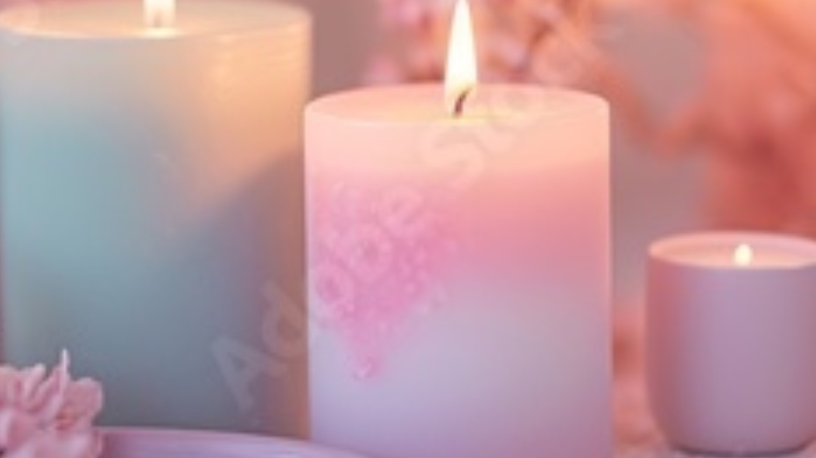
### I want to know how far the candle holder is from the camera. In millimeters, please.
1018 millimeters.

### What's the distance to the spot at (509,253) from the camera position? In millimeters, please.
968 millimeters.

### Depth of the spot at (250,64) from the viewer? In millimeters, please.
997 millimeters.

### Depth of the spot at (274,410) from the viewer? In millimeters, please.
1020 millimeters.

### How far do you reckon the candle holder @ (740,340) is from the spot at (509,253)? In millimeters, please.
80 millimeters.

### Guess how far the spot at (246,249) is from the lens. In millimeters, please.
1006 millimeters.

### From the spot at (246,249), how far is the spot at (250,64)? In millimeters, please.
46 millimeters.

